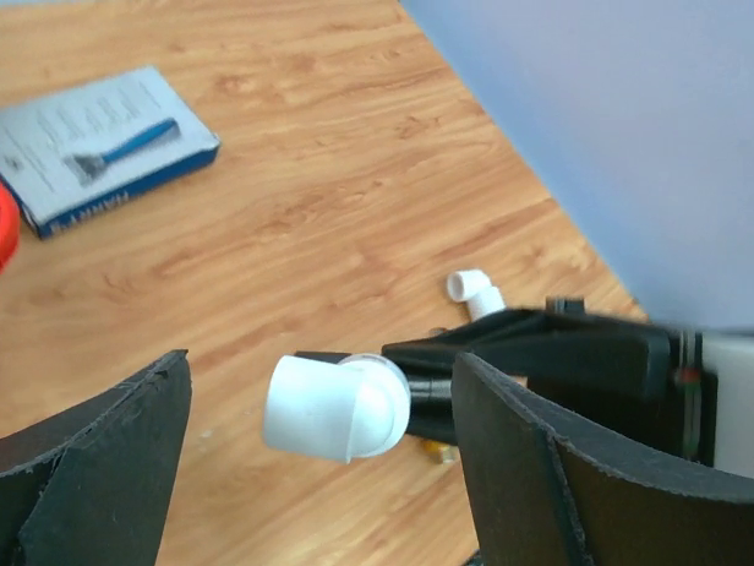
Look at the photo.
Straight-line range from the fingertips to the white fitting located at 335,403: 36 mm.
